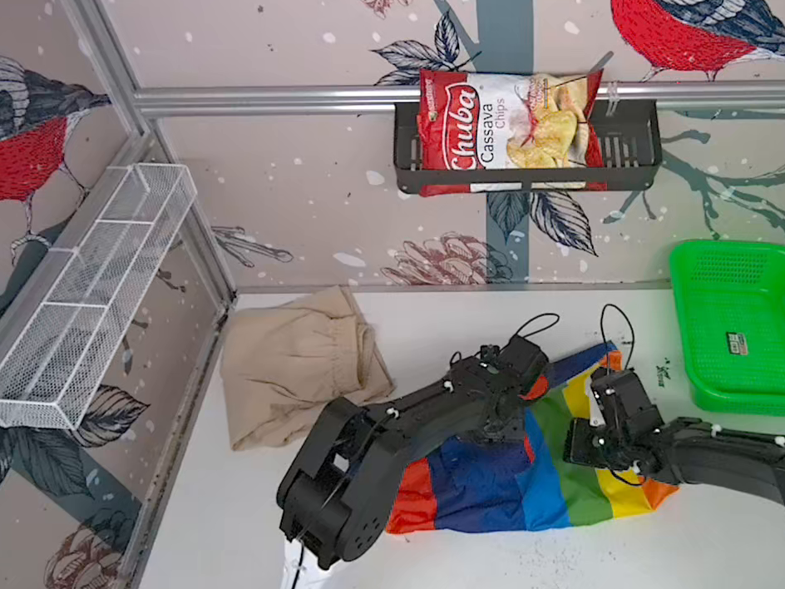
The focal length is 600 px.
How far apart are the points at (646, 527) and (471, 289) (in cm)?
61.6
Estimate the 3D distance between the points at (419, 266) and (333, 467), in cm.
74.4
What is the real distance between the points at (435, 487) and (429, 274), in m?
0.51
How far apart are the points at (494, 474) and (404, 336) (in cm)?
34.7
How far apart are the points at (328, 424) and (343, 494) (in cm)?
6.8
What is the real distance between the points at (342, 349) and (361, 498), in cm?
58.4
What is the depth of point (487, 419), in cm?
73.5
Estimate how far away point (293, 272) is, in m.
1.26
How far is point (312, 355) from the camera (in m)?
1.08
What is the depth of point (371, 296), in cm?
124.6
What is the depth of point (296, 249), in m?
1.23
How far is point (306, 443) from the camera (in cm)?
57.2
